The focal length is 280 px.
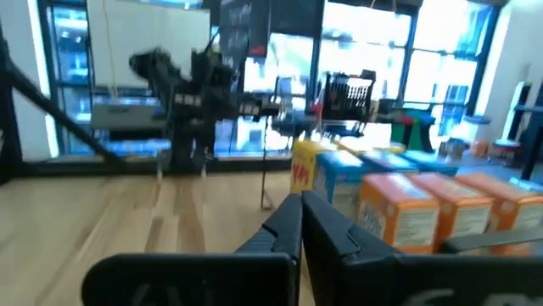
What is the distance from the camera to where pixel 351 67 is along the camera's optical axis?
3885 mm

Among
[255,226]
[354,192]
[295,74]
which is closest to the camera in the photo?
[354,192]

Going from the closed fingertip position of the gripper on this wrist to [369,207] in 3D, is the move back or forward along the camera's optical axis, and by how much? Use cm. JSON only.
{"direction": "forward", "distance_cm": 16.6}

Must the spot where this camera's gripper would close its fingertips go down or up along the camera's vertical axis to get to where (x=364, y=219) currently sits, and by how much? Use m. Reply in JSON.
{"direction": "down", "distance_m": 0.051}

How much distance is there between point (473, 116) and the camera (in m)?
4.48

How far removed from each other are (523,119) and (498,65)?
0.90m

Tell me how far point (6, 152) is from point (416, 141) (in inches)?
142.39

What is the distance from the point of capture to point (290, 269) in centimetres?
3.6

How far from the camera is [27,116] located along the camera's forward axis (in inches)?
114.87

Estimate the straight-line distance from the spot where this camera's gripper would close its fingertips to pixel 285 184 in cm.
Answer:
60.6

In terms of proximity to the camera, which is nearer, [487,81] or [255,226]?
[255,226]

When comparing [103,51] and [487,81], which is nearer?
[103,51]

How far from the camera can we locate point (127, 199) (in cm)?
56.1

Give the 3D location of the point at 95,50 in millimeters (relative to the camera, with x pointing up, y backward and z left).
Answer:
(1021, -2691, 1788)

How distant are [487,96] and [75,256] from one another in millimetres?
5386

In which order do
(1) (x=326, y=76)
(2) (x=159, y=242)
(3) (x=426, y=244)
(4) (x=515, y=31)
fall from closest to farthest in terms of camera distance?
1. (3) (x=426, y=244)
2. (2) (x=159, y=242)
3. (1) (x=326, y=76)
4. (4) (x=515, y=31)

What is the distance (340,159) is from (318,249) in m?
0.28

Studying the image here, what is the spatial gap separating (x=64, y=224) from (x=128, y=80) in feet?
9.20

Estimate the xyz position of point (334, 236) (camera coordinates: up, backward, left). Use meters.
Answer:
(-0.020, -0.067, -0.014)

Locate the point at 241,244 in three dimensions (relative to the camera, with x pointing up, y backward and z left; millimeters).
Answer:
(-146, -442, 55)

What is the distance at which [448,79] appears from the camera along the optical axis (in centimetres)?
433.7

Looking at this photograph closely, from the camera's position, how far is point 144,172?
0.69 metres

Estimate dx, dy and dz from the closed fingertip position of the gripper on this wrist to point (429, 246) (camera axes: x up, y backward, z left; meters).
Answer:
(-0.065, -0.134, -0.127)

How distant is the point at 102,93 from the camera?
282.2 cm

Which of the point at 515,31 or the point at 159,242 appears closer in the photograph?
the point at 159,242

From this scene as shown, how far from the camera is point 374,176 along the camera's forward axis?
287mm

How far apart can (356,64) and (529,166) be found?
8.279ft
